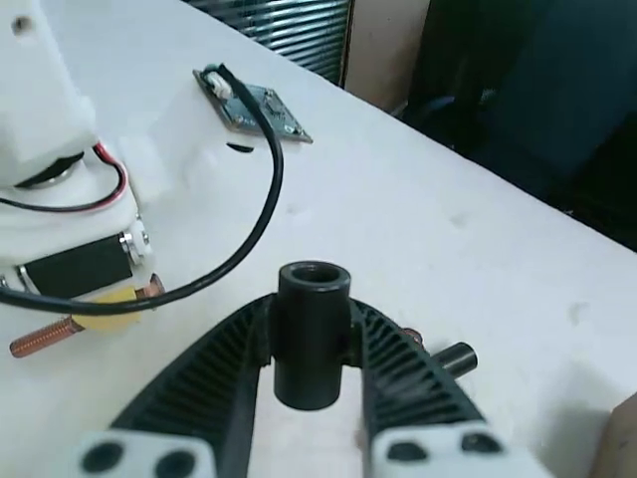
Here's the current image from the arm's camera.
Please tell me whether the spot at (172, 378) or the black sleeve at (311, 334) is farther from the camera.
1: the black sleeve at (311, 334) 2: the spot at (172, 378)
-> 1
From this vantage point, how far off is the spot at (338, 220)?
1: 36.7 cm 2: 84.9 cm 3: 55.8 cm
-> 1
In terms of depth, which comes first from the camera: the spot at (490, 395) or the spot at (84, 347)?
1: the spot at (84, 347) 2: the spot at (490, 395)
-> 1
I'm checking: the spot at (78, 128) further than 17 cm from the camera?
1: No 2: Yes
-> 1
